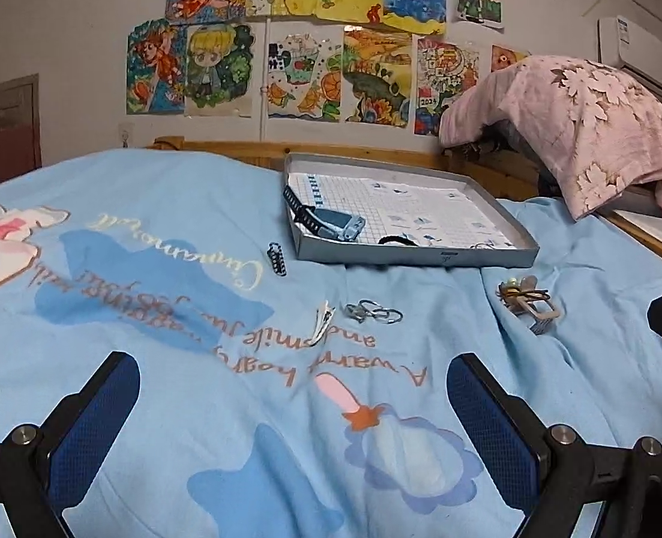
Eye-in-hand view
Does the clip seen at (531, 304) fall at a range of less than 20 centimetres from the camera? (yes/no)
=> no
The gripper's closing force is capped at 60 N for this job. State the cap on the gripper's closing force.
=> 60 N
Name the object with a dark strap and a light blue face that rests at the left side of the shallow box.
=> It looks like a wristwatch.
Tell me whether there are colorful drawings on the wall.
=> Yes, several colorful drawings are on the wall.
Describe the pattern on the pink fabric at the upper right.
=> It has a print of pale flowers or leaves with some brownish ones.
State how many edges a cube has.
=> A cube has twelve edges.
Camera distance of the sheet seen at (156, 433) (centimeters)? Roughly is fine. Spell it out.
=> seventeen centimetres
